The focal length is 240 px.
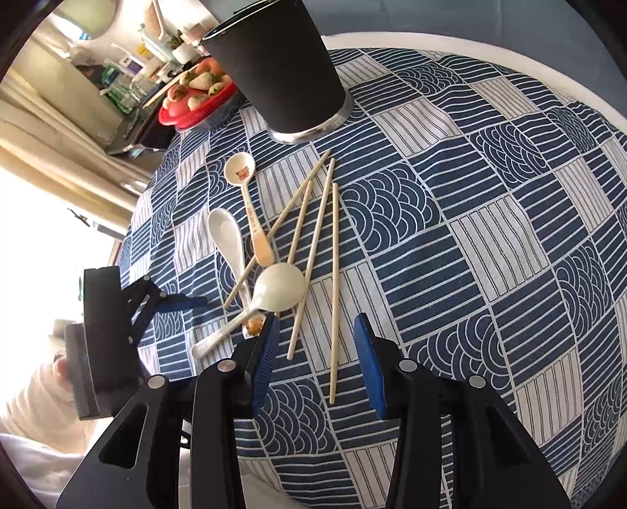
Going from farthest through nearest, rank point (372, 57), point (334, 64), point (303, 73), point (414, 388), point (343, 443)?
1. point (334, 64)
2. point (372, 57)
3. point (303, 73)
4. point (343, 443)
5. point (414, 388)

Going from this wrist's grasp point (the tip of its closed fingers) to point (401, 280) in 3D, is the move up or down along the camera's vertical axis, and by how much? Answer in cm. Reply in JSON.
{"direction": "up", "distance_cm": 2.2}

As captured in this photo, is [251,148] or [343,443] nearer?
[343,443]

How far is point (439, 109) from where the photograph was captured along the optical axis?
19.8 cm

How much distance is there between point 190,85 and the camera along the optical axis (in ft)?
0.868

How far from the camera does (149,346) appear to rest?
0.878ft

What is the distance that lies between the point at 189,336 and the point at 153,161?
96.7 cm

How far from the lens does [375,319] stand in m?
0.173

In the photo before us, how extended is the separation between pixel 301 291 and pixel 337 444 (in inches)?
5.36

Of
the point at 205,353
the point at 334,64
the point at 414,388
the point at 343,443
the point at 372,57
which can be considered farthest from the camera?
the point at 334,64

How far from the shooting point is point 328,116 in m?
0.232

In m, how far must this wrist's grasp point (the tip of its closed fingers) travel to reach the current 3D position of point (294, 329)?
0.070

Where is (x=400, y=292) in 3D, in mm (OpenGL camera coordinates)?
(66, -24, -172)

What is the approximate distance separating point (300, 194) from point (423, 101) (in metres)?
0.179

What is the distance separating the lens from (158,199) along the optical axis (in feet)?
1.144

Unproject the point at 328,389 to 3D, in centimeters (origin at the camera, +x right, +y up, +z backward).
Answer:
(1.3, -10.2, -17.1)

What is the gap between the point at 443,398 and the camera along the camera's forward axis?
0.206ft

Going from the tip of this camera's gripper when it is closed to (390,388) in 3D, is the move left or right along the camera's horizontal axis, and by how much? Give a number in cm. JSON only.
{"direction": "right", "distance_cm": 2.5}

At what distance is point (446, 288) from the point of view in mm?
160

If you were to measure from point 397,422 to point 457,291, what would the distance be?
10.9cm

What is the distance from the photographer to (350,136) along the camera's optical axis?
0.230 m

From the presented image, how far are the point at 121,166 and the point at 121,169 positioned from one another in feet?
0.052

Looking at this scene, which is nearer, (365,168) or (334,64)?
(365,168)

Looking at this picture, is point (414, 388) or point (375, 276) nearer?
point (414, 388)

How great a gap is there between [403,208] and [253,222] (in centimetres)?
13.8

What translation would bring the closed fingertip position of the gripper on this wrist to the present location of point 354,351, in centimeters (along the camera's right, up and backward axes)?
(3.0, -3.3, -4.5)

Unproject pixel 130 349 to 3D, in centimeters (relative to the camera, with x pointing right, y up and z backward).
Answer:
(-15.6, -7.7, -15.3)
